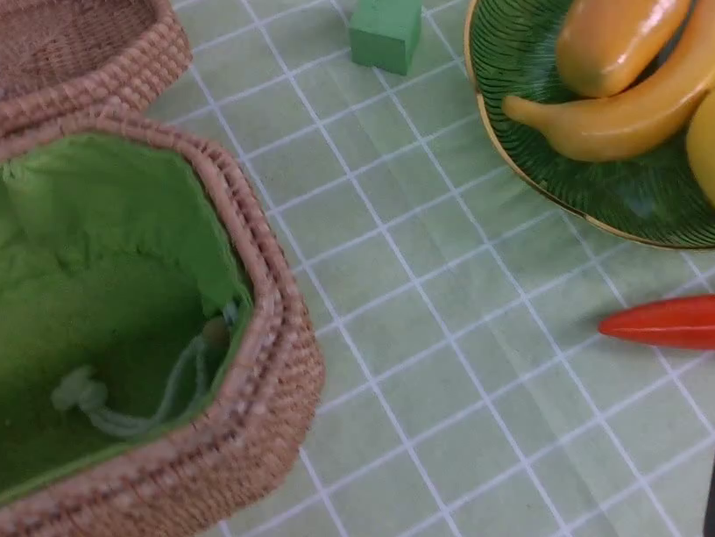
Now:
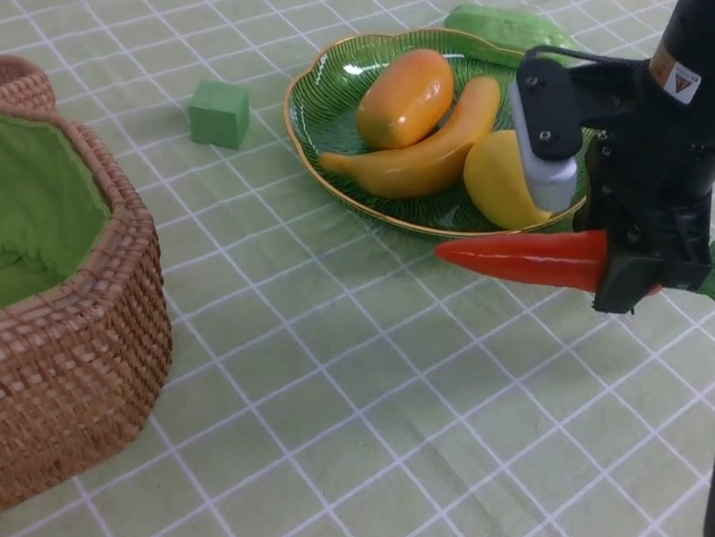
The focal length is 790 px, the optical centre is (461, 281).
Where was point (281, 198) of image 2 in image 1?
[453, 152]
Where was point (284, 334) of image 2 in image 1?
[448, 352]
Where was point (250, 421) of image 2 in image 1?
[405, 464]
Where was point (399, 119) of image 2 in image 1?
[615, 62]
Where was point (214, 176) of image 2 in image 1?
[376, 117]
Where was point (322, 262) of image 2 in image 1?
[497, 251]
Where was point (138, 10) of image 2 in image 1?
out of view
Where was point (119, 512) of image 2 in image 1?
out of view
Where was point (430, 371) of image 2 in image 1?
[612, 412]
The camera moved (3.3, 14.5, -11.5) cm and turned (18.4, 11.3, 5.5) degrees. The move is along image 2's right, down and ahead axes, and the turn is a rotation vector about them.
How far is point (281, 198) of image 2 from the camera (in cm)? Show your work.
Same point in image 1: (453, 152)
Lens distortion: small
Corrected for the turn = (453, 152) rotated by (-18.4, -11.3, -5.5) degrees = (293, 417)
Disparity in y = 417 - 198 = 219 px
Pixels from centre = 417 - 281 = 136 px
Depth = (focal length · move down - pixels from centre · move ahead) / disparity = (790 · 14.5 - 136 · (-11.5)) / 219 = (11455 - (-1564)) / 219 = 13019 / 219 = 59.4 cm
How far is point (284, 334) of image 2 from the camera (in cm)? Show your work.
Same point in image 1: (448, 352)
Lens distortion: small
Corrected for the turn = (448, 352) rotated by (-18.4, -11.3, -5.5) degrees = (301, 640)
Disparity in y = 640 - 334 = 306 px
Pixels from centre = 640 - 281 = 359 px
Depth = (focal length · move down - pixels from centre · move ahead) / disparity = (790 · 14.5 - 359 · (-11.5)) / 306 = (11455 - (-4128.5)) / 306 = 15583.5 / 306 = 50.9 cm
